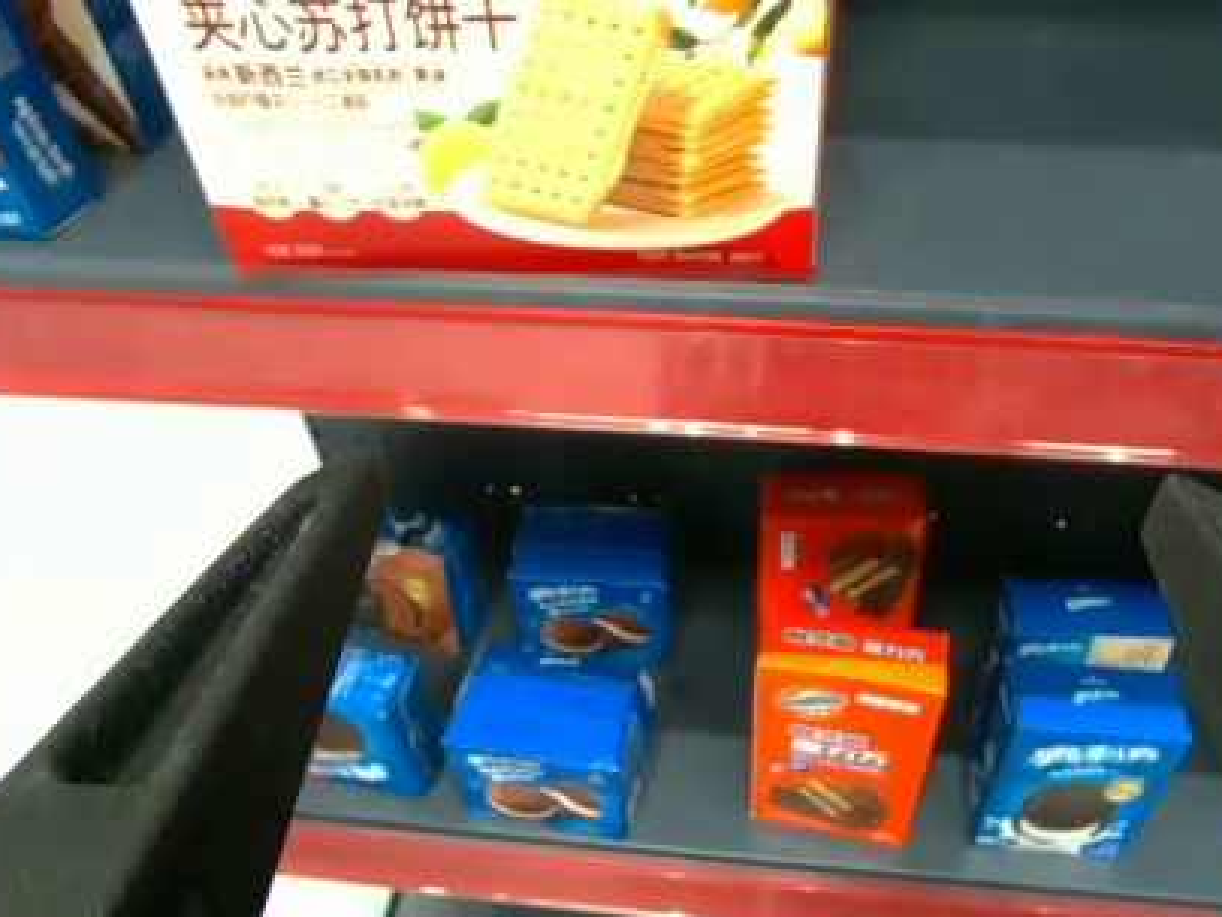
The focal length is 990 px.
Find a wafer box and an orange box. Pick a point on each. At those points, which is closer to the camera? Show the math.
Wafer box: pixel (574, 137), depth ≈ 31.0 cm
Orange box: pixel (849, 683), depth ≈ 61.4 cm
Depths: 31.0 < 61.4
Answer: wafer box
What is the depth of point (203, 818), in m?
0.09
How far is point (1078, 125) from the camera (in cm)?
41.4
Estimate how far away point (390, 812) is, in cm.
68.7
